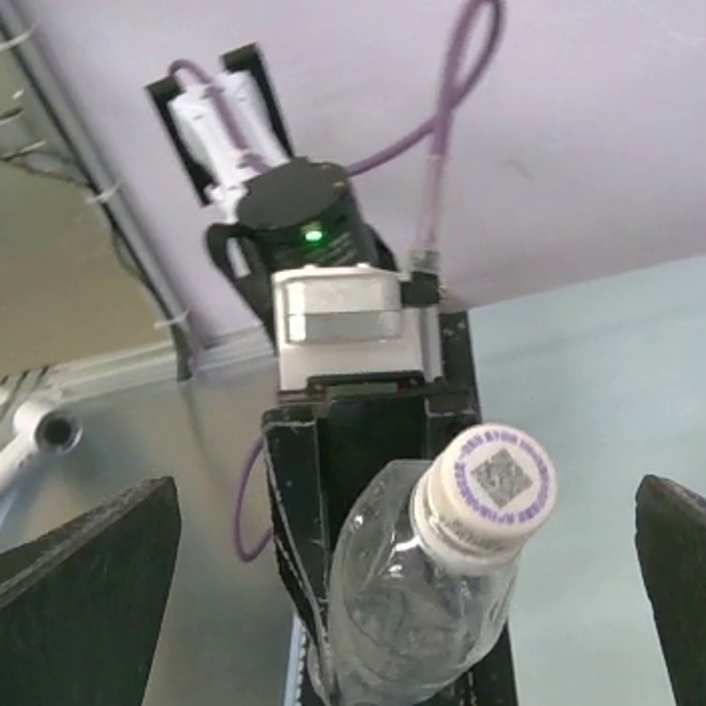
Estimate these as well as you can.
- Would cropping away the right half of the photo leave the white cap at column 489, row 489 in it?
(A) no
(B) yes
- (A)
- From the middle of the image, which direction, right or left, should a sideways sweep go so that it meets the white cap at column 489, row 489 on its way to the border?
(A) right
(B) left
- (A)
